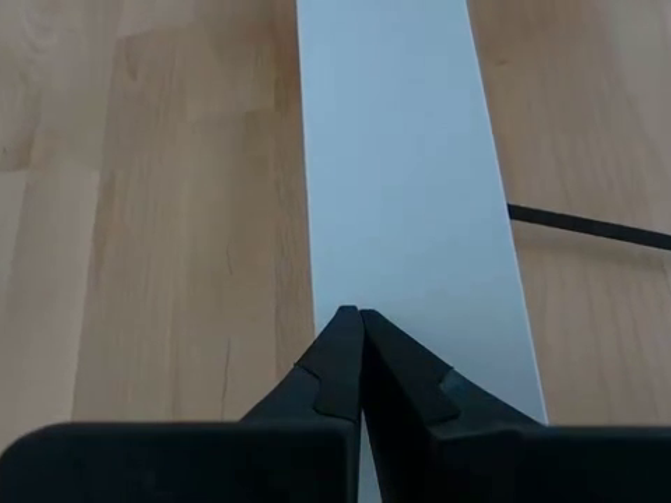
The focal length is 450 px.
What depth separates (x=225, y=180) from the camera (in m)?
0.195

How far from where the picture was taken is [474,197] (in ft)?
0.374

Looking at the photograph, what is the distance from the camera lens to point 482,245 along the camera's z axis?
110 millimetres

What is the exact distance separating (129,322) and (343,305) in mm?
116

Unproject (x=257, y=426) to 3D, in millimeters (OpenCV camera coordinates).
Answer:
(-6, 14, 36)

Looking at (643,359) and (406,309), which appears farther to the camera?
(643,359)

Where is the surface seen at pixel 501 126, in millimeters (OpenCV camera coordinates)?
(63, -48, 176)

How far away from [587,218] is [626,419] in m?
0.065

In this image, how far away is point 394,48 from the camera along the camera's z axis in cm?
13.1

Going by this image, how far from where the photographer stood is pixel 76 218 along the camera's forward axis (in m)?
0.206

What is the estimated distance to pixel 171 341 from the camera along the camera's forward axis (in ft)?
0.579

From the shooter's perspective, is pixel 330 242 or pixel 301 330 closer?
pixel 330 242

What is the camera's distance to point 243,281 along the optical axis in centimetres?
17.8

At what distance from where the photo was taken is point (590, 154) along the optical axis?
0.165 meters

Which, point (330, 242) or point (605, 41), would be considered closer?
point (330, 242)

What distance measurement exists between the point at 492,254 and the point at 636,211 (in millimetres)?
80

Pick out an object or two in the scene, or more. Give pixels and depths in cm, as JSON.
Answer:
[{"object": "lid", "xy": [404, 166], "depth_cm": 11.9}]
